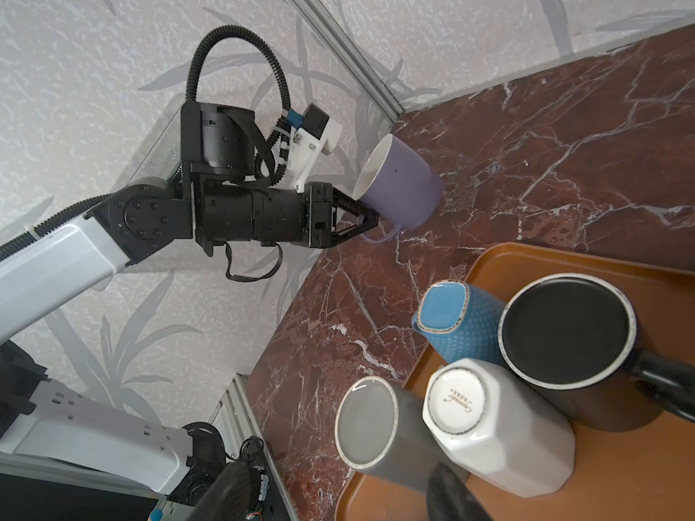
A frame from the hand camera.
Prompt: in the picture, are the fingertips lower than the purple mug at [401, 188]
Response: Yes.

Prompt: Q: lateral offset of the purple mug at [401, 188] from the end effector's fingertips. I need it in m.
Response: 0.084m to the right to line up with the purple mug at [401, 188].

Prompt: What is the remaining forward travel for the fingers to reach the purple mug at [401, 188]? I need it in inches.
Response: Roughly 13.0in ahead of the tips.

